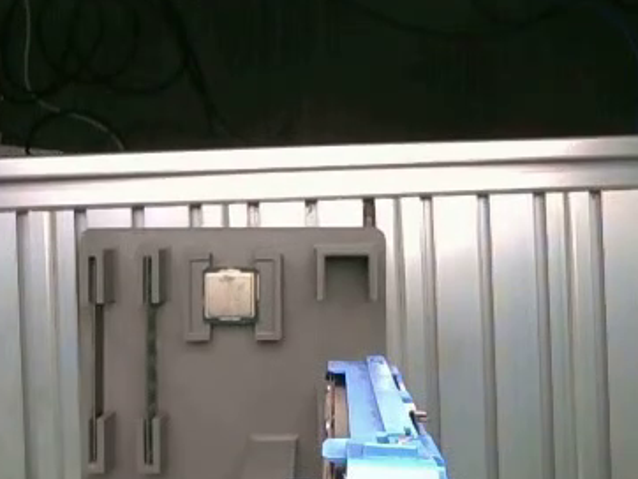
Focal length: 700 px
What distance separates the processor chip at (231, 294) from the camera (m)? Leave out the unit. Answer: 0.463
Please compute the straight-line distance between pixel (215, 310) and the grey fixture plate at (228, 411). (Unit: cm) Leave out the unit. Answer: 7.0
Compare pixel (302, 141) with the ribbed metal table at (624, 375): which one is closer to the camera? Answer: ribbed metal table at (624, 375)
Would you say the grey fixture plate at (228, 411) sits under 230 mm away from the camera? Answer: no
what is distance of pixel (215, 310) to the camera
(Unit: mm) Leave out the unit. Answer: 464
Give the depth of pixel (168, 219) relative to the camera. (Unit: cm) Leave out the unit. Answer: 48.3
